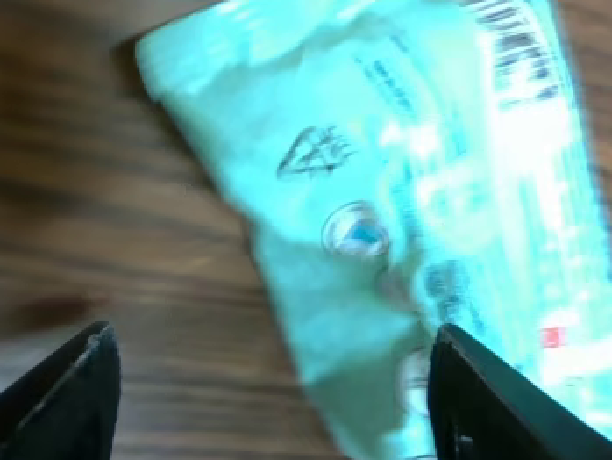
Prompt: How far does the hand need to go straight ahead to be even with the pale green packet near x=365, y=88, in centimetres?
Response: About 3.3 cm along the axis.

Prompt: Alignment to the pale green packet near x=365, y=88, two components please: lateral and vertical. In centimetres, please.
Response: 1.8 cm to the right and 3.5 cm up to line up with the pale green packet near x=365, y=88.

